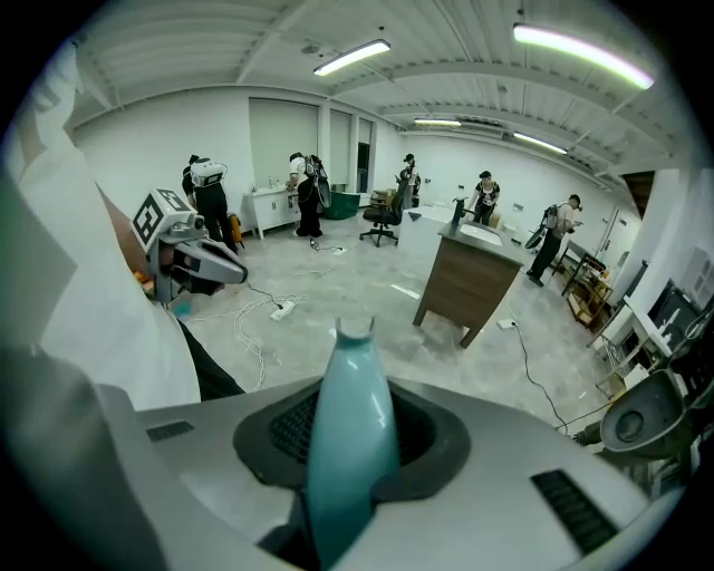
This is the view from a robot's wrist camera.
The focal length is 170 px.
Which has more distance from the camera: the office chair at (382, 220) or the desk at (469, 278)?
Looks like the office chair.
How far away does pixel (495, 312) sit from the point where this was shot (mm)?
1424 mm.
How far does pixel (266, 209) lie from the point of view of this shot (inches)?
Roughly 96.4 in.
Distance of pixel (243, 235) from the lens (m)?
Depth: 2.750 m.
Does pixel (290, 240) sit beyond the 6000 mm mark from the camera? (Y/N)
N
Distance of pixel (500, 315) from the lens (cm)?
Around 139.4 cm.
